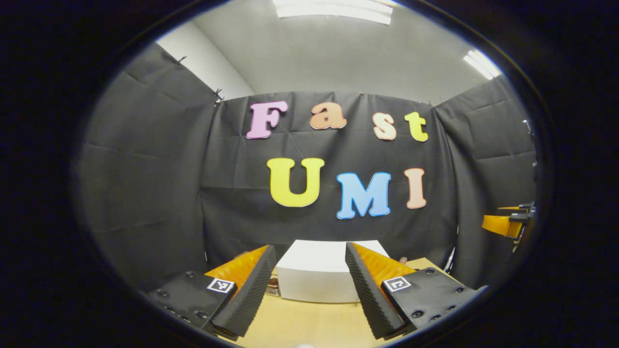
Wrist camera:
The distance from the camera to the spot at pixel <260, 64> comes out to 1.933 m.
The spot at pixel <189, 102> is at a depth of 0.771 m.
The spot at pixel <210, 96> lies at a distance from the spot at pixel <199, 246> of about 1.402 m.
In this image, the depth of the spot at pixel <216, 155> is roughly 0.936 m.
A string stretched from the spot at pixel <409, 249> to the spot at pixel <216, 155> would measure 1.560 m.
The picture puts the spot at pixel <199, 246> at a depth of 0.741 m.
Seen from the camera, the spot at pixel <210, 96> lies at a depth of 1.009 m.
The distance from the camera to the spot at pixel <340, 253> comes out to 0.585 m.
